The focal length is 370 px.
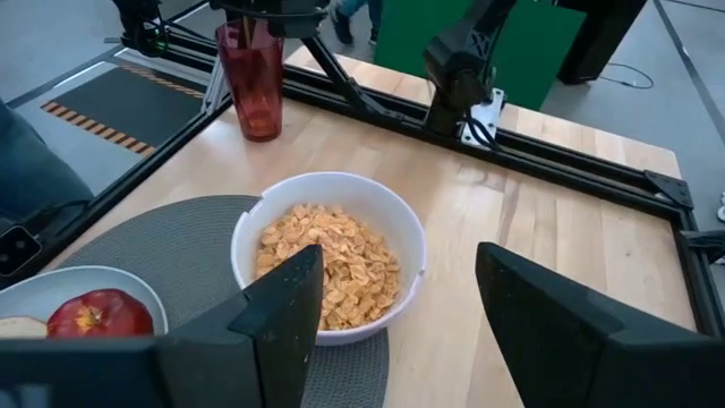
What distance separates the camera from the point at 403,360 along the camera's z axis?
1.226 feet

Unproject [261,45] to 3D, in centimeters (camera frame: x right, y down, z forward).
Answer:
(-13.9, -21.6, 50.4)

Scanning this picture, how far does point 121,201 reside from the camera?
0.48 meters

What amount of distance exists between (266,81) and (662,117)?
2.88 meters

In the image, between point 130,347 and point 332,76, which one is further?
point 332,76

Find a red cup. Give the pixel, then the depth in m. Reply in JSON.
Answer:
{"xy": [252, 73], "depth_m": 0.494}

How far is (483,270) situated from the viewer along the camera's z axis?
0.10 metres

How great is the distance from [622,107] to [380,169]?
264.8cm

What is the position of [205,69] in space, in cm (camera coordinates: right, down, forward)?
(-29.2, -24.9, 68.3)

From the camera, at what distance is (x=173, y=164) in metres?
0.53

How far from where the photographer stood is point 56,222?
0.43 m

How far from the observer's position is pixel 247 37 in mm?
503

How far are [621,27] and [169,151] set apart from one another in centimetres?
298.1

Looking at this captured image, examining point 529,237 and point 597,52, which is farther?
point 597,52

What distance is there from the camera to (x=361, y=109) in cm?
62.7

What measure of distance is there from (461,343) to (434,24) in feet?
4.94

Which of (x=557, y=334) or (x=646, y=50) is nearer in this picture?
(x=557, y=334)

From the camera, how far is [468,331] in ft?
1.32
